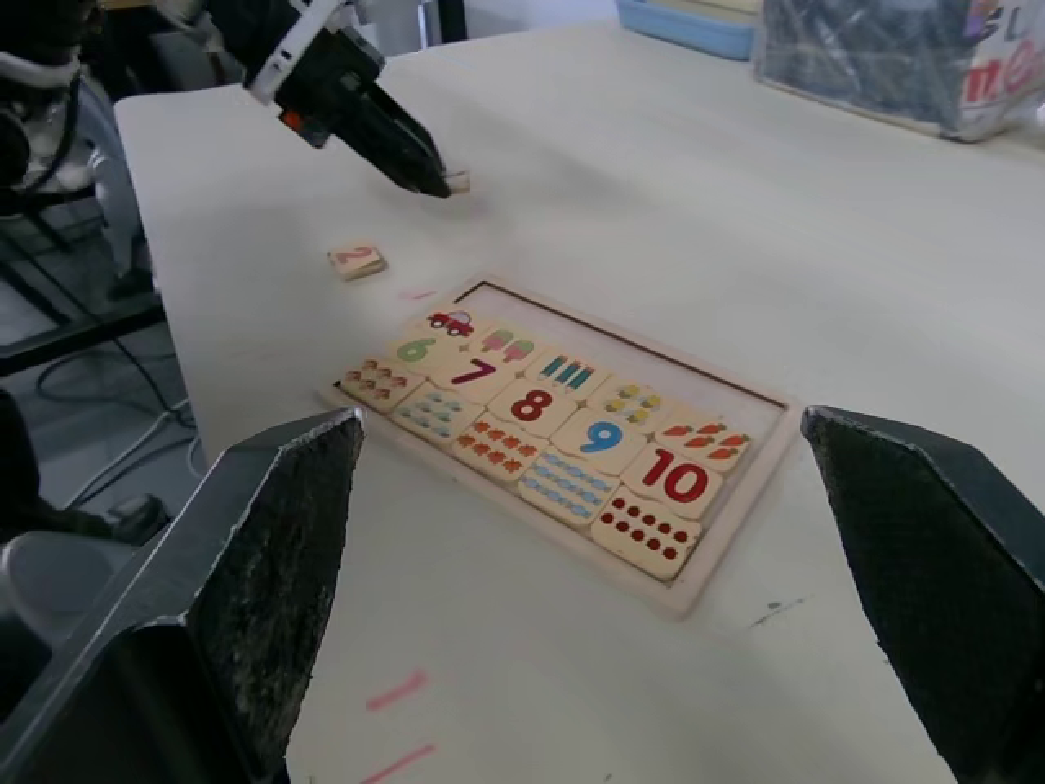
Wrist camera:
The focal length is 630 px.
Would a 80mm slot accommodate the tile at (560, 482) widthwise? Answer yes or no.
yes

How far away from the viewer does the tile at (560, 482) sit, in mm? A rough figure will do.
256mm

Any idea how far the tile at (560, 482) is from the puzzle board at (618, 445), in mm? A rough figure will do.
32mm

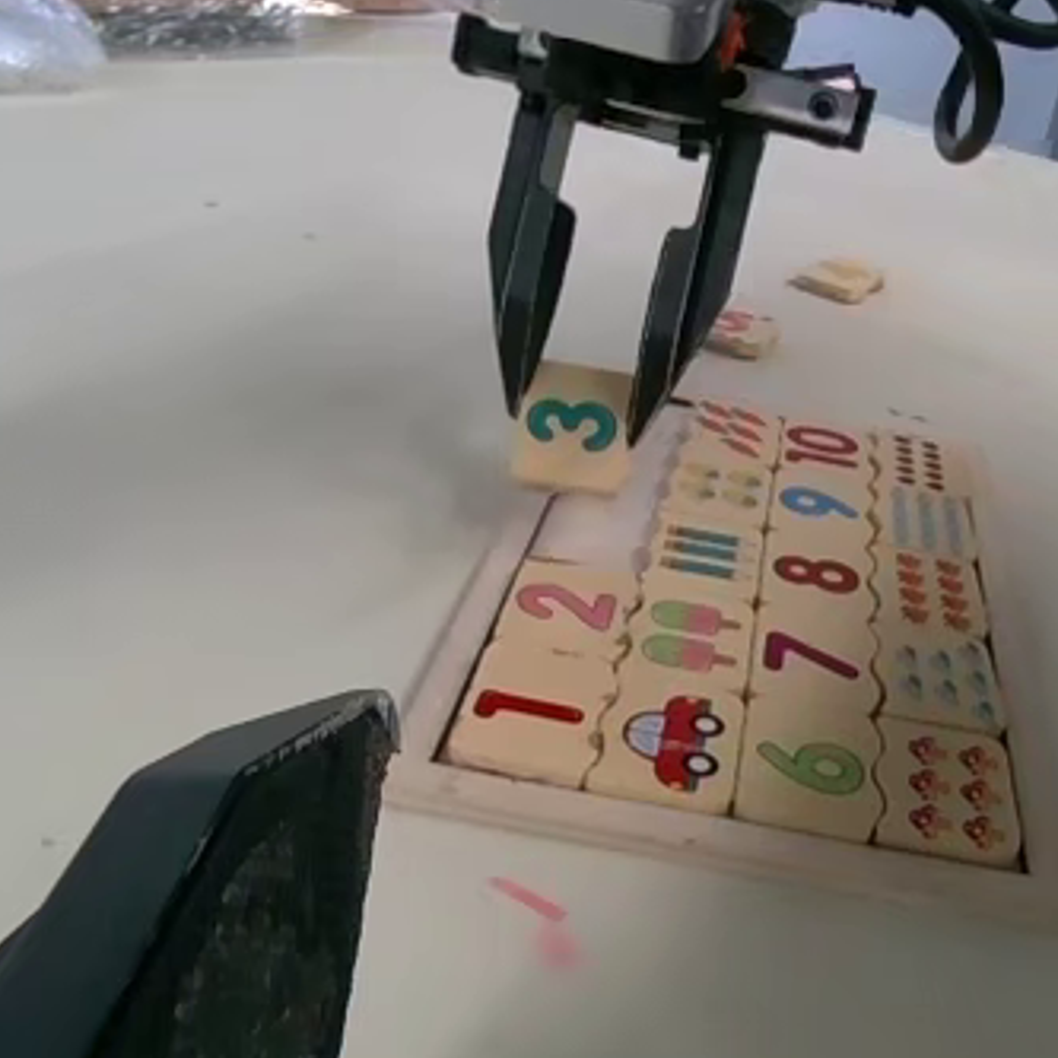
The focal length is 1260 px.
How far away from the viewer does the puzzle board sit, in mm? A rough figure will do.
273mm

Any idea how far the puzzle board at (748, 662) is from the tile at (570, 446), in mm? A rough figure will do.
78mm

